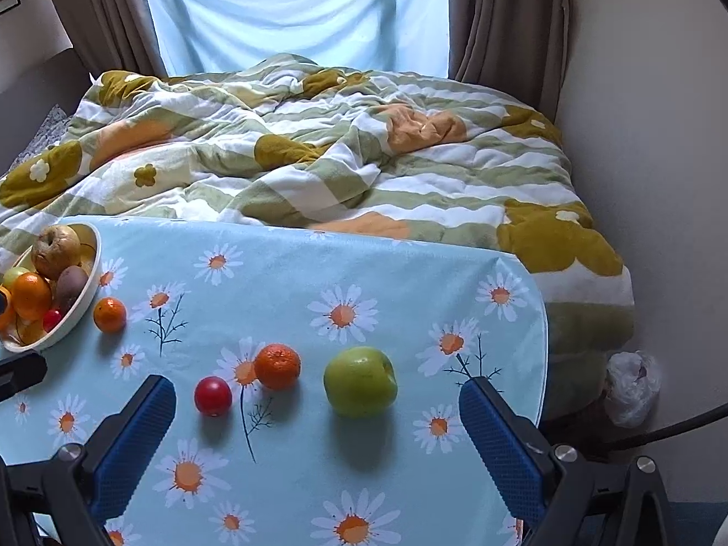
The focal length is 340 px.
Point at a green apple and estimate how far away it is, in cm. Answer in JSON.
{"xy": [357, 379], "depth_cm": 21.9}
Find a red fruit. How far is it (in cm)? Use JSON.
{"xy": [213, 396], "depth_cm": 24.5}
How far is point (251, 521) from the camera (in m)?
0.205
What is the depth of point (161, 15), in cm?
108.5
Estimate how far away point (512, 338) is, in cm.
26.2
